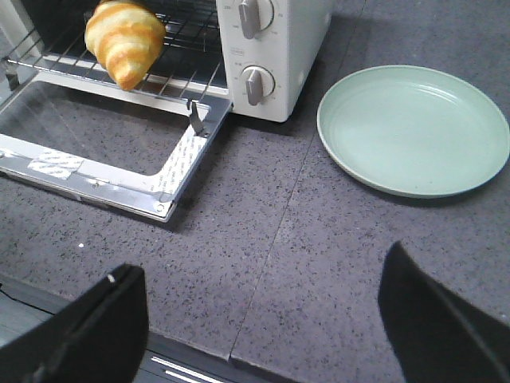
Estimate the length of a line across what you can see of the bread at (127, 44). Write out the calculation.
Real size: about 7.5 cm
Edges: (91, 18), (153, 62)
Apparent size = sqrt((153 - 91)^2 + (62 - 18)^2) = 76 px
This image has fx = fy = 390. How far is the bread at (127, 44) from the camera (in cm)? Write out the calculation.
Distance from the camera = focal length * real size / apparent size = 390 * 7.5 / 76 = 38.5 cm
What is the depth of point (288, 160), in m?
0.43
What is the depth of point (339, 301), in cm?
33.5
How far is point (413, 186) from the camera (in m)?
0.40
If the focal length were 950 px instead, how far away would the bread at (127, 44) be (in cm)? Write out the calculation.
Distance from the camera = focal length * real size / apparent size = 950 * 7.5 / 76 = 93.8 cm
